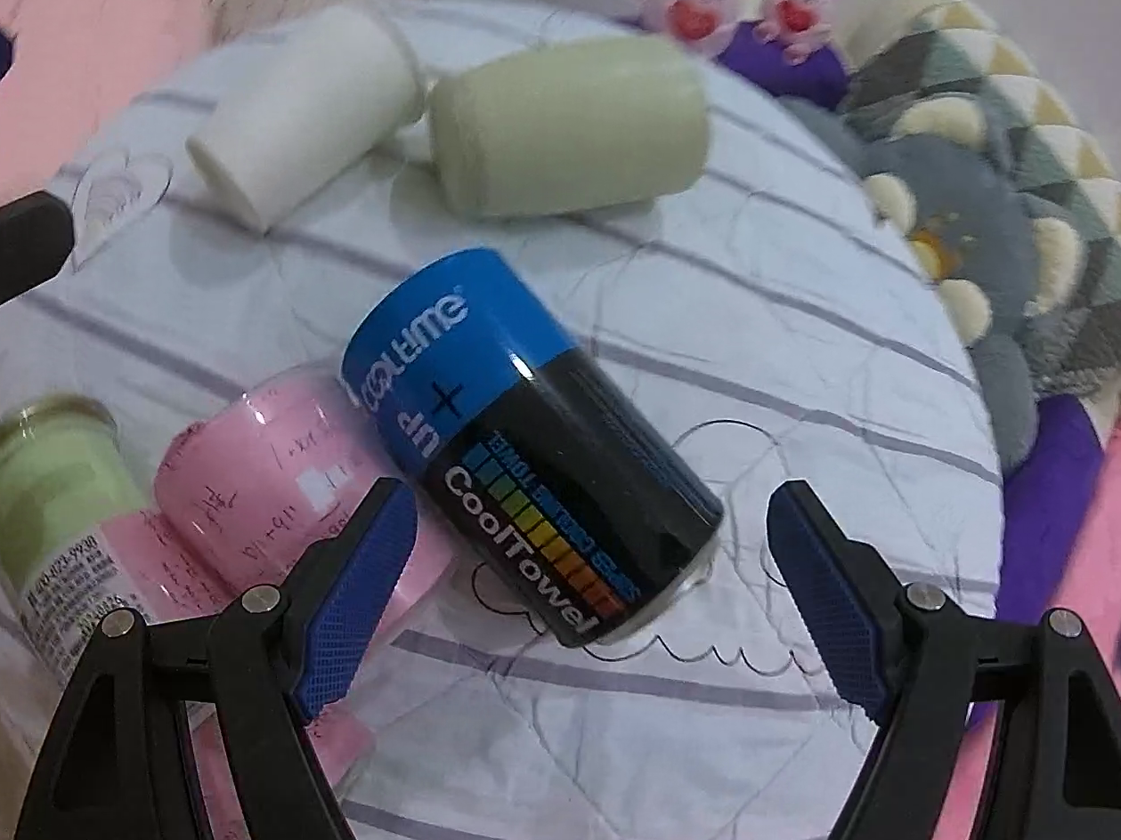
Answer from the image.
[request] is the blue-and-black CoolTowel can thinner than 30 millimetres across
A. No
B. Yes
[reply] A
